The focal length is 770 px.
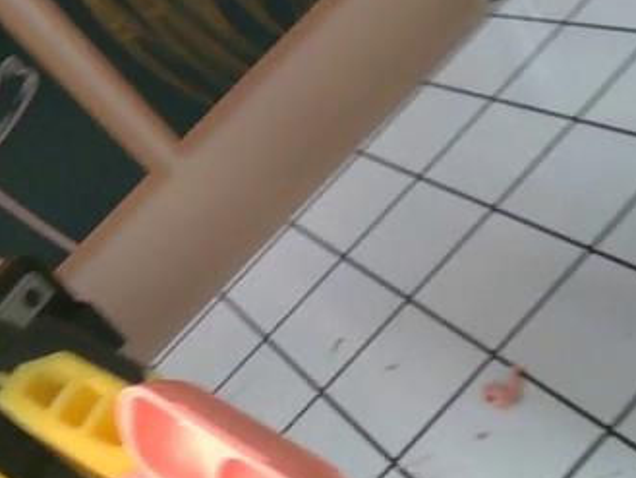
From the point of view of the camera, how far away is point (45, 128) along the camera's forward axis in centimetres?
70.5

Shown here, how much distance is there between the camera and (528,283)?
54.9 centimetres

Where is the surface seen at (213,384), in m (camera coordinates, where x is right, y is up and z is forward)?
(-0.093, -0.130, 0.673)

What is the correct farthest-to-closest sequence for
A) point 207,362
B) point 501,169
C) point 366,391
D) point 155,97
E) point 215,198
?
point 215,198
point 155,97
point 207,362
point 501,169
point 366,391

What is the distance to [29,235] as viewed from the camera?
0.72 m

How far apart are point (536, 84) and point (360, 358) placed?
297mm

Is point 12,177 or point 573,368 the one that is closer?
point 573,368

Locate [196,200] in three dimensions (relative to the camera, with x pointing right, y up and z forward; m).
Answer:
(-0.128, 0.040, 0.799)

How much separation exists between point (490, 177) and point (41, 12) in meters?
0.42

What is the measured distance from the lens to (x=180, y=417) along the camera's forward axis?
0.14m

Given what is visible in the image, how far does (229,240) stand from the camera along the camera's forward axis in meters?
0.83

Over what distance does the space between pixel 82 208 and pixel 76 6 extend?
188mm

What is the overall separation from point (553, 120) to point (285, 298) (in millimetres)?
276

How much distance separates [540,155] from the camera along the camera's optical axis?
631 millimetres

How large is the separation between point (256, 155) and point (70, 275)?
0.756ft

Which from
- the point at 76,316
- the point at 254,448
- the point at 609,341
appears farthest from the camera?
the point at 609,341

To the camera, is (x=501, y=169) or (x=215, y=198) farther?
(x=215, y=198)

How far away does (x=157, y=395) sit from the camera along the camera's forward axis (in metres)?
0.14

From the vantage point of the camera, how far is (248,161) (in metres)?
0.82

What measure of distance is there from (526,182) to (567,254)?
9.0 cm

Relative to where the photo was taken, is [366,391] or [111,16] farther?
[111,16]

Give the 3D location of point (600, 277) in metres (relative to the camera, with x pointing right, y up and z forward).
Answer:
(0.188, -0.026, 0.519)

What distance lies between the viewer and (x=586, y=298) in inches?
20.23
